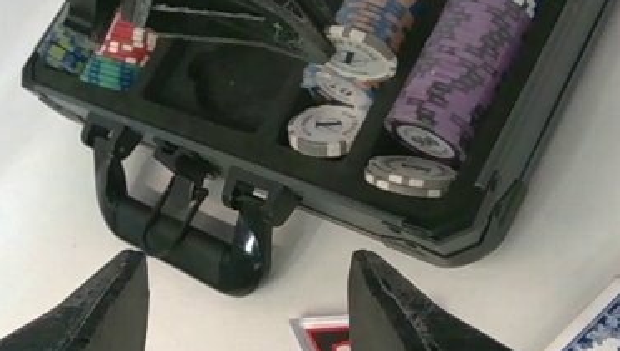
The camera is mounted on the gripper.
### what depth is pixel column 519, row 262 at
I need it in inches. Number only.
12.9

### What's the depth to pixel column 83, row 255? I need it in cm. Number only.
44.6

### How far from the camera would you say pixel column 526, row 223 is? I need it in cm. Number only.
33.5

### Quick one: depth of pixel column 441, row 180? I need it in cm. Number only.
30.5

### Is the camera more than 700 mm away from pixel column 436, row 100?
no

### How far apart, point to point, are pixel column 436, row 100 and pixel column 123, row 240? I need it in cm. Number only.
22.6

